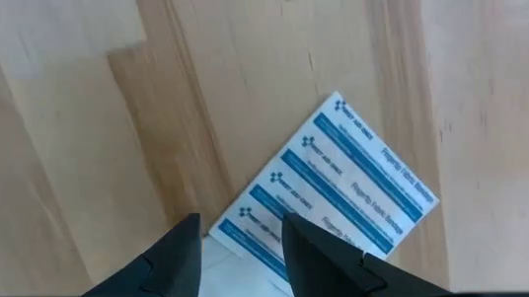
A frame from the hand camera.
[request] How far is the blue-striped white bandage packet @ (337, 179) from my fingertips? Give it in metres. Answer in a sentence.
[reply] Measured at the fingertips, my distance to the blue-striped white bandage packet @ (337, 179) is 0.035 metres.
